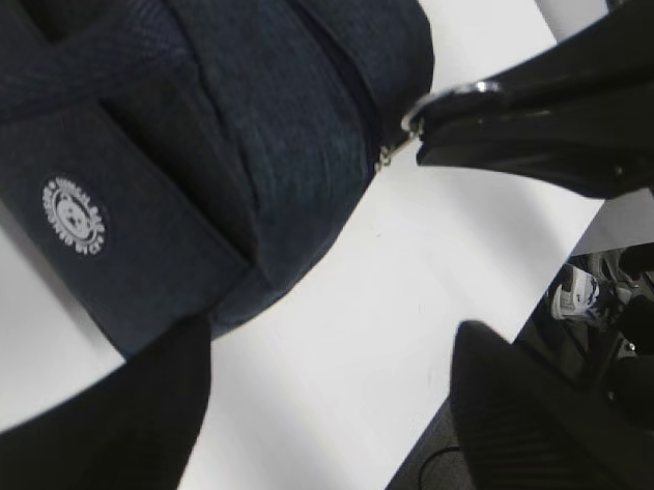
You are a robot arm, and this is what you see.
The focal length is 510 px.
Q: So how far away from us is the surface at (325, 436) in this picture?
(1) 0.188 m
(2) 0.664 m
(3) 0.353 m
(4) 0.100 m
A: 3
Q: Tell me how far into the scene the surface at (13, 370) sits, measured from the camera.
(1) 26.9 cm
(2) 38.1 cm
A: 1
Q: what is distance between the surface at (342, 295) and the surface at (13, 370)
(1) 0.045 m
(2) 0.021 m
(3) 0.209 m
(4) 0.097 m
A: 3
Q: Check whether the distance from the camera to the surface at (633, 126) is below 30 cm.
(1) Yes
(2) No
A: 1
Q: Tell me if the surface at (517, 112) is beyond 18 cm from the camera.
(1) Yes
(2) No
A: 2
